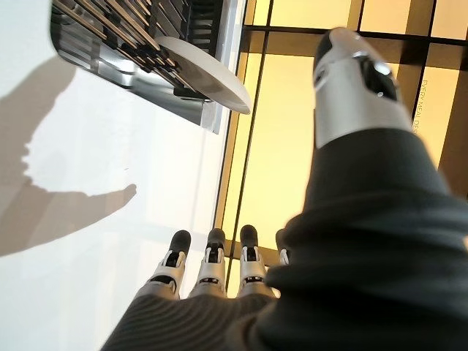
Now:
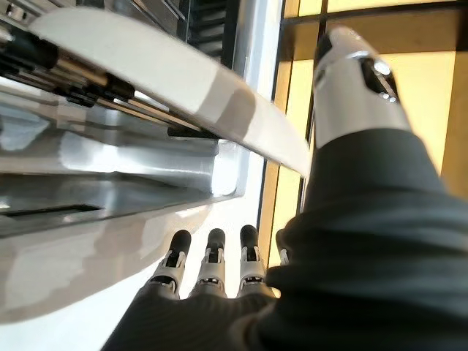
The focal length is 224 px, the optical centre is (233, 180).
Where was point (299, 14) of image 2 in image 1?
[253, 24]
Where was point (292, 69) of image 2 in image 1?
[248, 58]
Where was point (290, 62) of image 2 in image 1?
[247, 53]
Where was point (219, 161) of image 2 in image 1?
[204, 113]
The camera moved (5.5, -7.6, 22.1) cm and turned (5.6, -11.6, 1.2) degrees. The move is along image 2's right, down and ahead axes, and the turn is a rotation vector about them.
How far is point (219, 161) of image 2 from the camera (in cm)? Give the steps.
Match in image 1: (204, 113)
Lens distortion: small
Without the rotation = (204, 113) rotated by (-5.6, 11.6, -1.2) degrees = (249, 137)
Shift in x = 249 - 219 = 30 px
Pixels from centre = 249 - 233 = 16 px
Depth = (focal length * move right - pixels from centre * move ahead) / shift = (224 * 5.5 - 16 * 22.1) / 30 = (1232 - 353.6) / 30 = 878.4 / 30 = 29.3 cm
